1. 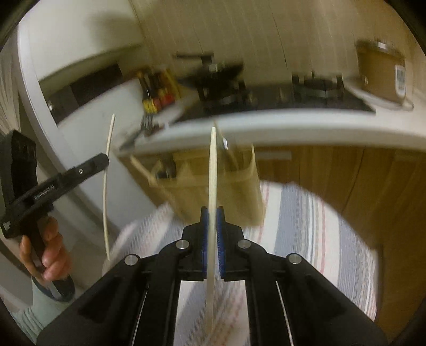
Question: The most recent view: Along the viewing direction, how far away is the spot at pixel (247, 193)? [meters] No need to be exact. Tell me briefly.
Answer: The camera is 0.24 m from the spot at pixel (247, 193).

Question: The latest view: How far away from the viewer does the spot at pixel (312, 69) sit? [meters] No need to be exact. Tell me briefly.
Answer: 0.62 m or so.

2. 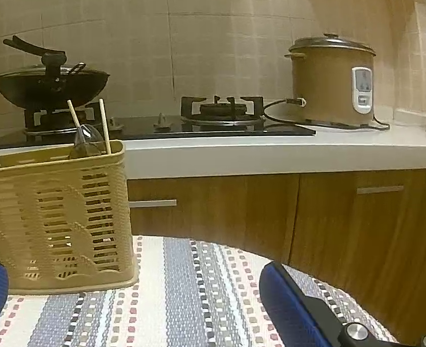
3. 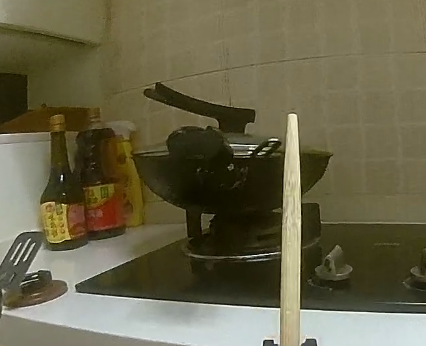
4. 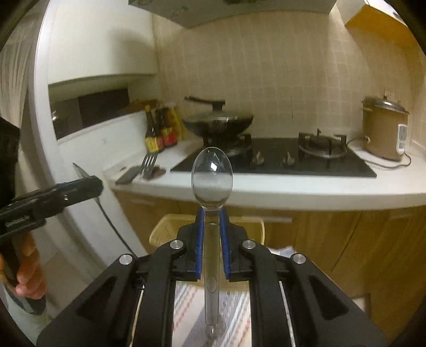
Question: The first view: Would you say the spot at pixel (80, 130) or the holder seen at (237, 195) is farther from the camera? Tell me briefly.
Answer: The spot at pixel (80, 130) is further away.

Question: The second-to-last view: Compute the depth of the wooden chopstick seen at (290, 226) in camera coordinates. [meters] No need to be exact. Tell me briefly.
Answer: That's 0.13 m.

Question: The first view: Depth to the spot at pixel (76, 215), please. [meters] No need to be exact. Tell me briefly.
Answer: 0.74 m, roughly.

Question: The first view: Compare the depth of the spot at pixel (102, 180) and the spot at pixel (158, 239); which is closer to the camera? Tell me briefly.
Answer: Closer: the spot at pixel (158, 239)

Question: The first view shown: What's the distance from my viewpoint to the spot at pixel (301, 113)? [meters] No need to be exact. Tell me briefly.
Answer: Close to 0.37 m.

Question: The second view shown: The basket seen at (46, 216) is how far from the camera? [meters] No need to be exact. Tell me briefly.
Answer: I'd estimate 0.26 m.

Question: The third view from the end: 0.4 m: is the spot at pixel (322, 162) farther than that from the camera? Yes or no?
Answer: Yes.

